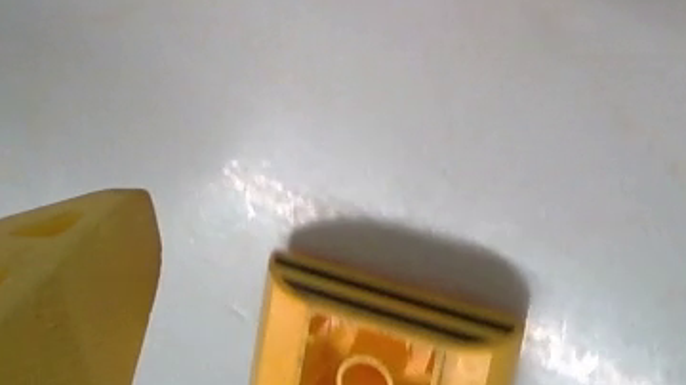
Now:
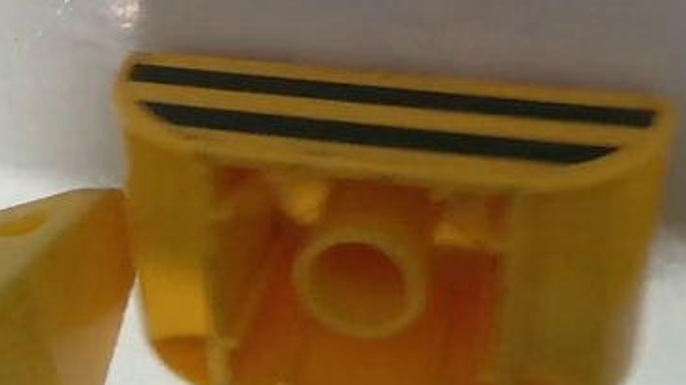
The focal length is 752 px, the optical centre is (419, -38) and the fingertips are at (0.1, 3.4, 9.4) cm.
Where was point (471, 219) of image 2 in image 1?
[421, 362]
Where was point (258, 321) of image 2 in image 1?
out of view
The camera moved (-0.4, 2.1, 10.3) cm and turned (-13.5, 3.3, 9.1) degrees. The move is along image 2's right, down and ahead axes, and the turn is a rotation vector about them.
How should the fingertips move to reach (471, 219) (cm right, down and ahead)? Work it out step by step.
Match in image 1: (421, 362)
Lens distortion: too large to triangulate
Depth ≈ 7.5 cm
Right of the camera = (x − centre x) × depth / focal length = (471 − 419) × 7.5 / 752 = 0.5 cm
Down from the camera = (y − centre y) × depth / focal length = (219 − (-38)) × 7.5 / 752 = 2.6 cm
Offset = (right, down, depth) − fingertips = (0.5, 2.6, 7.5) − (0.1, 3.4, 9.4) = (0.4, -0.8, -1.9) cm
Between the fingers? maybe
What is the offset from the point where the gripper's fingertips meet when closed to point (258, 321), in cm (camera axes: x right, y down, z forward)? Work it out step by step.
Match in image 1: out of view, so can't triangulate
Depth ≈ 8.2 cm
Right of the camera = (x − centre x) × depth / focal length = (258 − 419) × 8.2 / 752 = -1.8 cm
Down from the camera = (y − centre y) × depth / focal length = (321 − (-38)) × 8.2 / 752 = 3.9 cm
Offset = (right, down, depth) − fingertips = (-1.8, 3.9, 8.2) − (0.1, 3.4, 9.4) = (-1.9, 0.5, -1.2) cm
Between the fingers? yes
